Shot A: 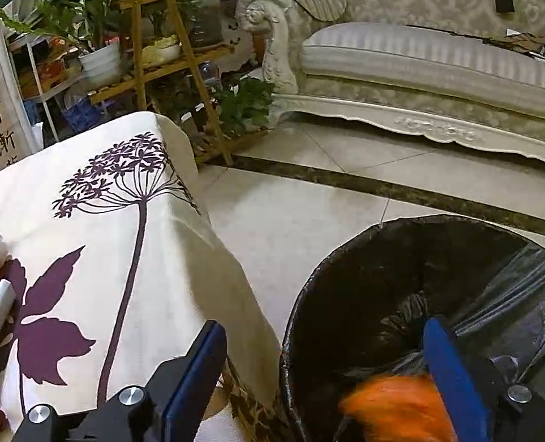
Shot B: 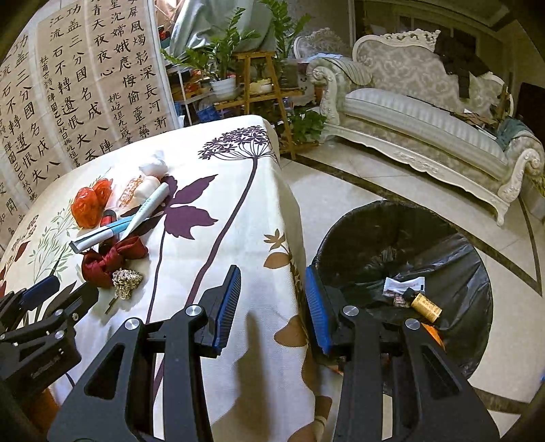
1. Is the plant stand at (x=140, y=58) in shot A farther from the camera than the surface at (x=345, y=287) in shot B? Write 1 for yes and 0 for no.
1
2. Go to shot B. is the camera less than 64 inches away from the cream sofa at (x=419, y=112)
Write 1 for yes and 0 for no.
1
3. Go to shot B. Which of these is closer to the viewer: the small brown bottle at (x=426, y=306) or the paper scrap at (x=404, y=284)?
The small brown bottle.
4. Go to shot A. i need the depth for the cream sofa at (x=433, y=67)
44 inches.
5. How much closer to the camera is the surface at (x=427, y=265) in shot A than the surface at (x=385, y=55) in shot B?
36 inches.
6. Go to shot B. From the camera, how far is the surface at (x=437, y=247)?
10 inches.
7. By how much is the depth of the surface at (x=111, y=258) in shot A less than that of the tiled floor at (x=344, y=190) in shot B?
38 inches.
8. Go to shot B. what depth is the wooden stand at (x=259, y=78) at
41 inches.
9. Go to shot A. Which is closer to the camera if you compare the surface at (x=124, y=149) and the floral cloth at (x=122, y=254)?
The floral cloth at (x=122, y=254).
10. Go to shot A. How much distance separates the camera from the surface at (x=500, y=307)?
10 inches.
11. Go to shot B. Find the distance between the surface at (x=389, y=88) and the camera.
54 inches.
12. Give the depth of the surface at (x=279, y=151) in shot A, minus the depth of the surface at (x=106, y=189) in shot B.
50 inches.
